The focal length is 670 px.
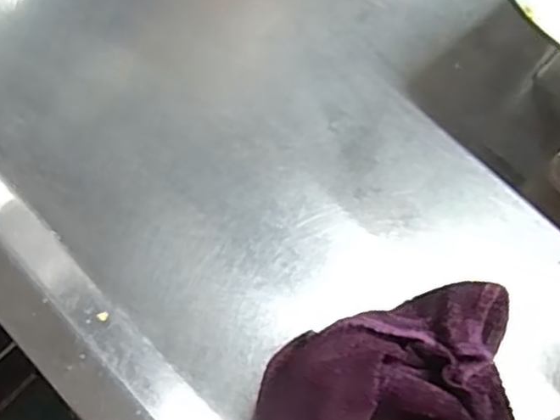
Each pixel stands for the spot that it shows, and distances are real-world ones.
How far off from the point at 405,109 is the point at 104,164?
0.513 ft

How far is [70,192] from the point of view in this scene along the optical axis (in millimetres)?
321

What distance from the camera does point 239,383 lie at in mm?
293

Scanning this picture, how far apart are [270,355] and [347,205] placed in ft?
0.274

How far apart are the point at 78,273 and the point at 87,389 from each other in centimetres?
5.4

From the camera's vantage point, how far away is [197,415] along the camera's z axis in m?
0.283

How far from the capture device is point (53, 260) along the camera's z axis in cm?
30.0

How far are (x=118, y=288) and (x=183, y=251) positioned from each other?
0.035 m

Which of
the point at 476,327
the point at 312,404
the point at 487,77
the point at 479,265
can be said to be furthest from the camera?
the point at 487,77

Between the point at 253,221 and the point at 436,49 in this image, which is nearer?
the point at 253,221

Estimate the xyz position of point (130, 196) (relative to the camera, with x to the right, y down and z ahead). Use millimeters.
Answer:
(-73, -7, 323)

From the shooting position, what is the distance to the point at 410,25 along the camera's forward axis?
0.386m

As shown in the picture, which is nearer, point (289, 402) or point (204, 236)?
point (289, 402)

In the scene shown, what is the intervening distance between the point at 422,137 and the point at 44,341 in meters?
0.210

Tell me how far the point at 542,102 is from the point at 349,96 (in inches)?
4.09

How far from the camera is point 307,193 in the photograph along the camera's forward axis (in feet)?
1.100

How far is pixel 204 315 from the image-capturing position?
30.3 centimetres

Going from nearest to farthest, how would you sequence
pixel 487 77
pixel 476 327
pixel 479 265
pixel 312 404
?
1. pixel 312 404
2. pixel 476 327
3. pixel 479 265
4. pixel 487 77

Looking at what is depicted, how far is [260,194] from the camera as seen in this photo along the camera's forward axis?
1.090 feet

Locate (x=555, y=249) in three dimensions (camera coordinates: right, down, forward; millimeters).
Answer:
(131, 19, 341)

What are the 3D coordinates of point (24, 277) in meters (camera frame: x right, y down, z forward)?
(-0.115, 0.030, 0.291)

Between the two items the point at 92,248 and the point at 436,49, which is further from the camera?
the point at 436,49

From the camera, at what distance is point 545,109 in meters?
0.377
